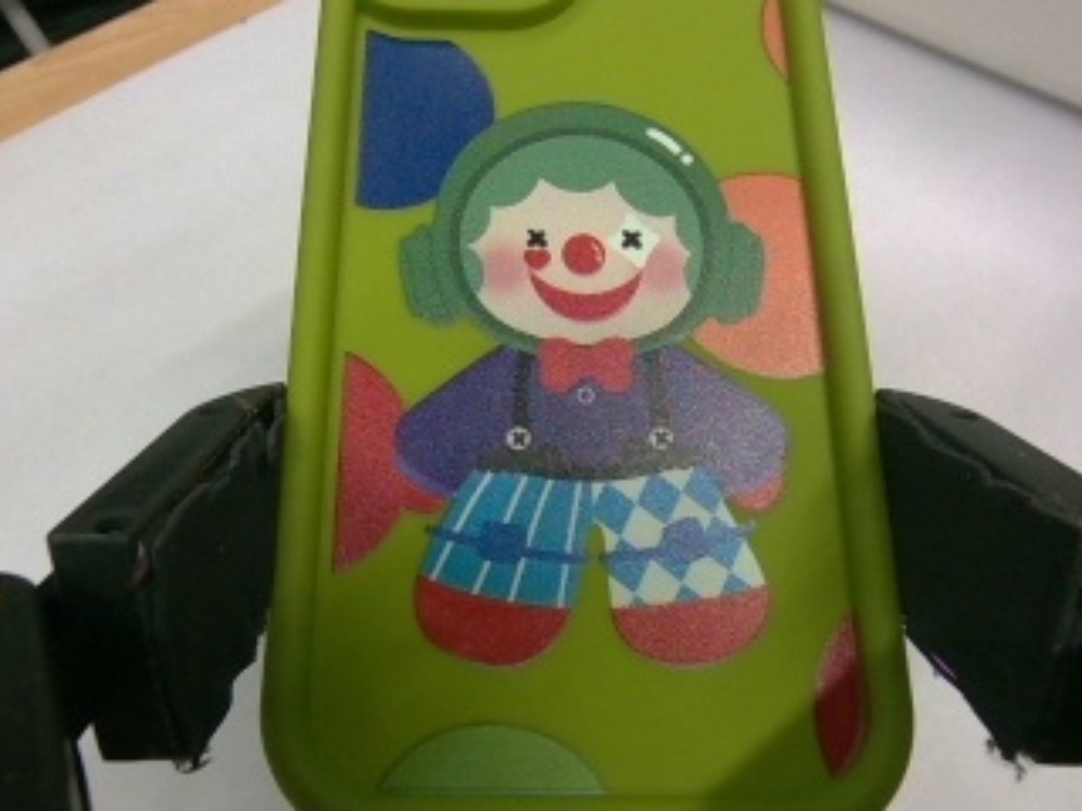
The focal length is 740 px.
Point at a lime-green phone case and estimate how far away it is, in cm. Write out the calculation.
Pixel: (583, 626)
Edges: (289, 405), (870, 405)
Size in the image = 870 - 289 = 581 px
Physical size: about 6.8 cm
Distance from the camera = focal length * physical size / size in the image = 740 * 6.8 / 581 = 8.7 cm
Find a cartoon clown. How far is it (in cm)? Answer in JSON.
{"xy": [590, 437], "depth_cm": 8.6}
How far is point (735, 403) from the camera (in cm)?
8.6
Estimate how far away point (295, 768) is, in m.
0.075
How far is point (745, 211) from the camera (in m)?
0.093
